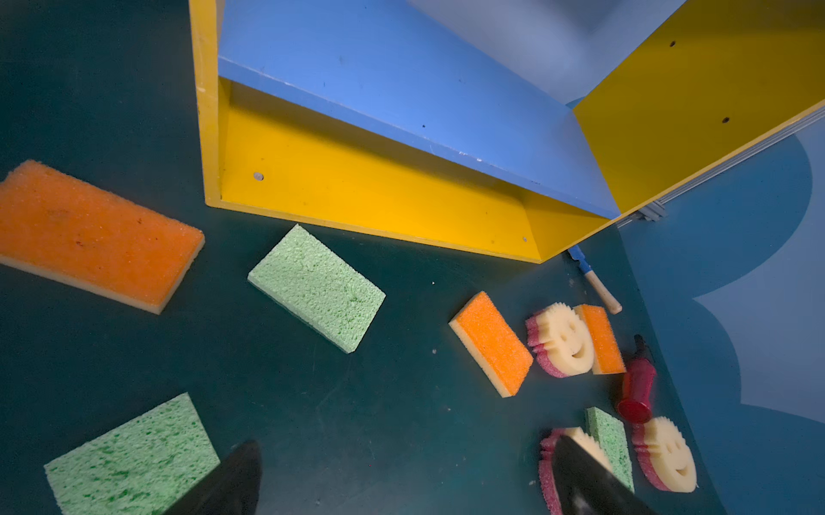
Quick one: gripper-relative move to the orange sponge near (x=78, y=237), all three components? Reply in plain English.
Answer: Go 23.1 cm left, 2.6 cm up and 14.1 cm forward.
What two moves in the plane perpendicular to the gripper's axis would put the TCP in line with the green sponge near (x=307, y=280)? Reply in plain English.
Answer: To center the green sponge near (x=307, y=280) on the tool axis, the gripper moves 9.0 cm left and 3.1 cm down.
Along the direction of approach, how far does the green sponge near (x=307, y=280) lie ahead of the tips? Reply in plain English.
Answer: That'd be 18.9 cm.
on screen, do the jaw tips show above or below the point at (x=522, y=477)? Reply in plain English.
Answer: In the picture, the jaw tips are above the point at (x=522, y=477).
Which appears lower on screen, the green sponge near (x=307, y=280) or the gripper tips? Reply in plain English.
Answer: The gripper tips are lower in the picture.
